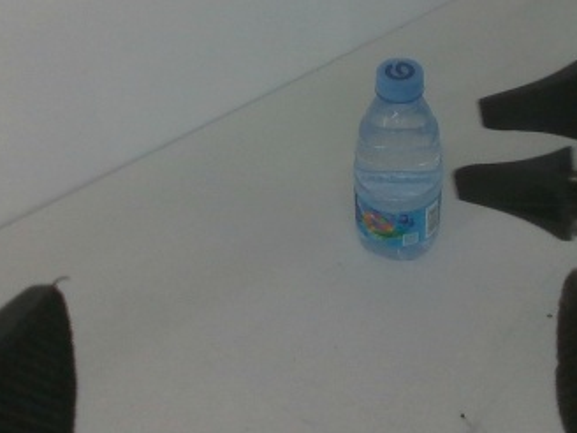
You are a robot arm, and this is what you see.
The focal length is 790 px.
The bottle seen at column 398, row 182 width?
6 cm

